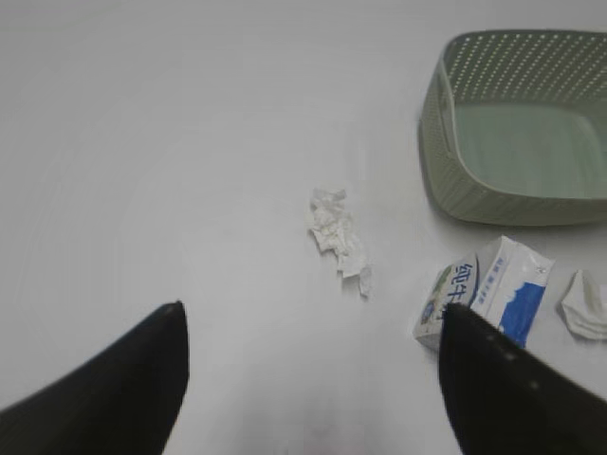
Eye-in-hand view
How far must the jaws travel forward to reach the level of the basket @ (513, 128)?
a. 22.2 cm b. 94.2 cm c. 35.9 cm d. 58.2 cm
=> c. 35.9 cm
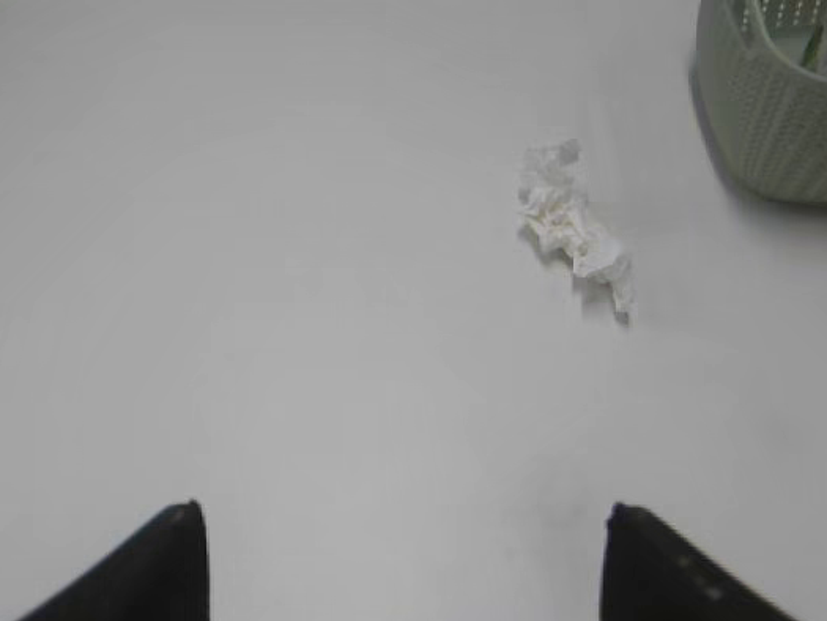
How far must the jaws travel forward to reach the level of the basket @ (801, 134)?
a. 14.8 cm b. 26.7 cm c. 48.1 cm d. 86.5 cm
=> b. 26.7 cm
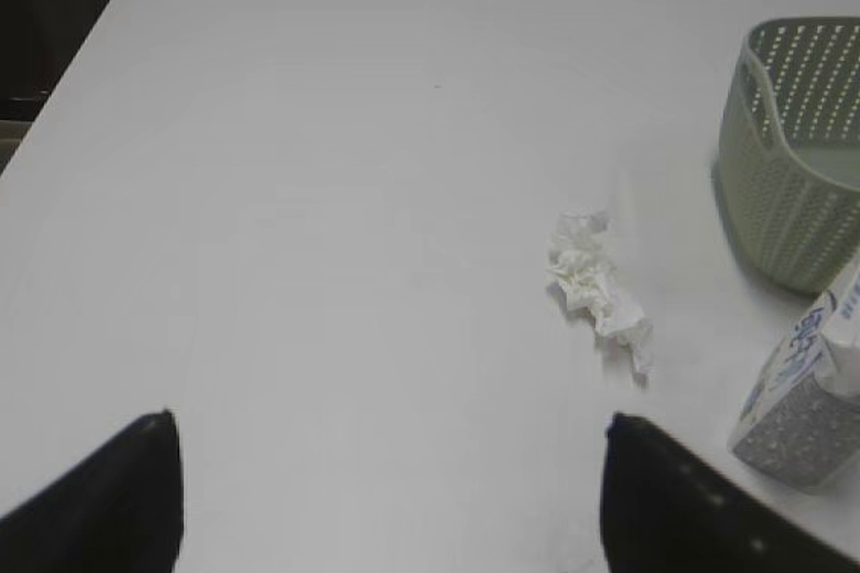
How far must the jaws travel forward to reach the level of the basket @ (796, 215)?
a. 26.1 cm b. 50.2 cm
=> a. 26.1 cm
